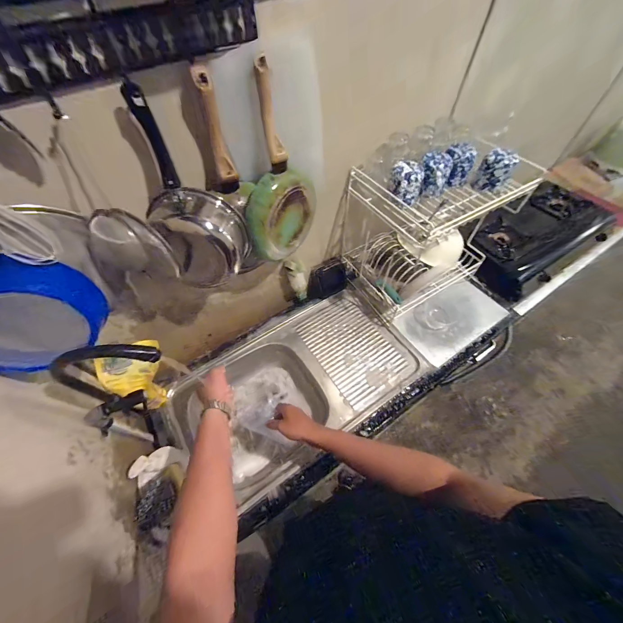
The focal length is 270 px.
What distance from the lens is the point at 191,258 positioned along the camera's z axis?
1.732ft

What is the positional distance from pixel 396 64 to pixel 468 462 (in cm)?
185.3

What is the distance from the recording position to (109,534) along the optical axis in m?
0.486

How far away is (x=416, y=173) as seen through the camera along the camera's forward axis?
64.8 cm

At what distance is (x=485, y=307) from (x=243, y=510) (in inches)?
38.22

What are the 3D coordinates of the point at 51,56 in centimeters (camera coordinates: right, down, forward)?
(-31.8, -31.2, 33.2)

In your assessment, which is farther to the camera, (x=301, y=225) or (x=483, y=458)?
(x=483, y=458)

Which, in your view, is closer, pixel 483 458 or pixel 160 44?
pixel 160 44

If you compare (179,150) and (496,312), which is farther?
(496,312)

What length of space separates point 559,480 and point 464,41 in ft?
6.703

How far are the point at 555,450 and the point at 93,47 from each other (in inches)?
90.32

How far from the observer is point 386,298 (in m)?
0.879

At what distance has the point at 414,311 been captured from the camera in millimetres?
972

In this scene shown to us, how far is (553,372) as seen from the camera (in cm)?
167.7

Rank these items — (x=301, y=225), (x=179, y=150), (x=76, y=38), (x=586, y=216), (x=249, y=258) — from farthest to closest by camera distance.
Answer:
1. (x=586, y=216)
2. (x=301, y=225)
3. (x=249, y=258)
4. (x=179, y=150)
5. (x=76, y=38)

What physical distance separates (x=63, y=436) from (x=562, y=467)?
2.185 meters

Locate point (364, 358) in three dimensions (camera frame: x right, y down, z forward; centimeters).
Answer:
(17.7, 15.7, 89.9)

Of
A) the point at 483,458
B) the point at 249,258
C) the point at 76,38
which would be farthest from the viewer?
the point at 483,458

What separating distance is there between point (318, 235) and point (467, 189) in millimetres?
435

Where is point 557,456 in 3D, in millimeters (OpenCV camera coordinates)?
(1374, 809, 1514)

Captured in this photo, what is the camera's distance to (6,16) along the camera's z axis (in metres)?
0.298

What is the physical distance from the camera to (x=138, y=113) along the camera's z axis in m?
0.390

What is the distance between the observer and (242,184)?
0.549m
